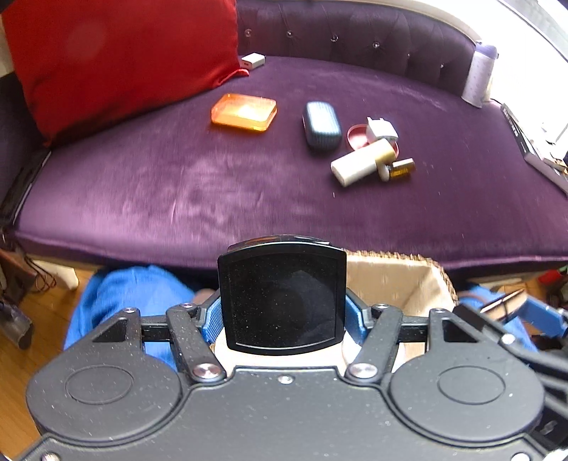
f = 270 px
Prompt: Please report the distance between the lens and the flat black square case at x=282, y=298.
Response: About 120 millimeters.

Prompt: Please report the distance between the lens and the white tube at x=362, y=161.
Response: About 299 millimeters.

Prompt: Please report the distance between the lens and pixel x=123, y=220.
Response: About 265 millimeters.

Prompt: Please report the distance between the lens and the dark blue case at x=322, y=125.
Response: About 323 millimeters.

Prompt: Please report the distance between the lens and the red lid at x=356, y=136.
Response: About 352 millimeters.

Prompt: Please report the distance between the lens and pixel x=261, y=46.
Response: About 498 millimeters.

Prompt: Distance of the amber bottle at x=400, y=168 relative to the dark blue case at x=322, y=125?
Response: About 116 millimeters.

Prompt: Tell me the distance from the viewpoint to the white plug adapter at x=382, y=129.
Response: About 317 millimeters.

